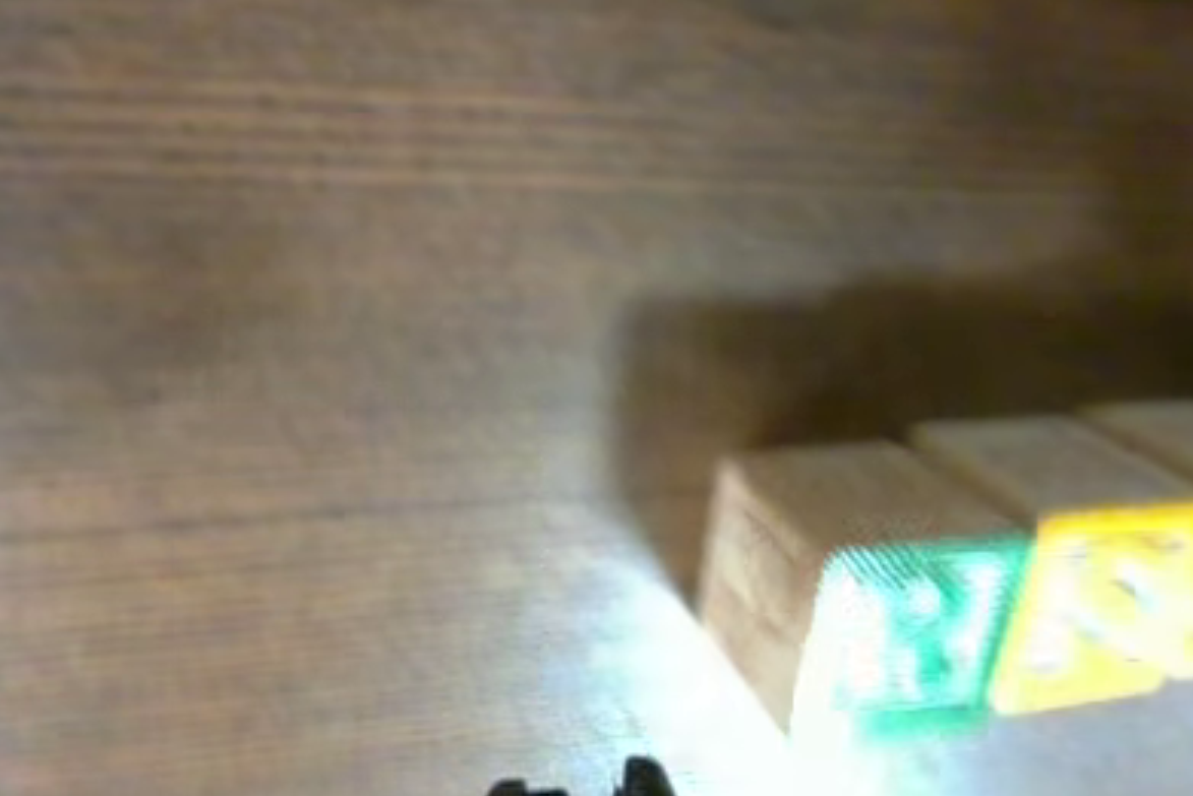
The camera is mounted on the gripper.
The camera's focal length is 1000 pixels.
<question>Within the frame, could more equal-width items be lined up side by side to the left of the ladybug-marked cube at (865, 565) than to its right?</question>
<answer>yes</answer>
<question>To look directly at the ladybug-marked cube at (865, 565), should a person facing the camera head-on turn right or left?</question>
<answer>left</answer>
